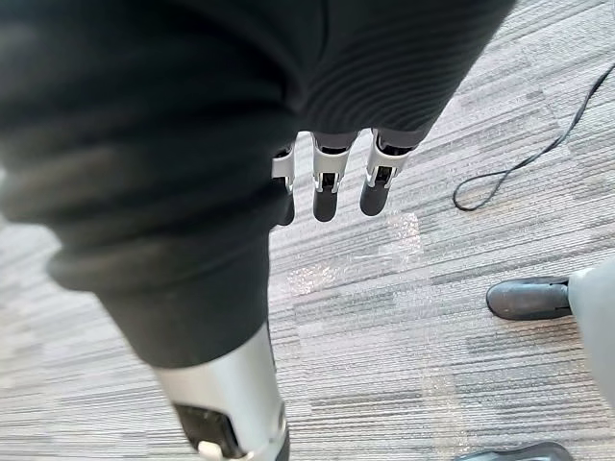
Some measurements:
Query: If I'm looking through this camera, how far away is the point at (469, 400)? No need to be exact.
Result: 49 cm
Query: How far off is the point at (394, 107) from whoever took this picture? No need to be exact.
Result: 9 cm
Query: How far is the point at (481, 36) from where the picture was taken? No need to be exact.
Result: 7 cm
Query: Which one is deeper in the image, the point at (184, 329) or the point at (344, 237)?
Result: The point at (344, 237)
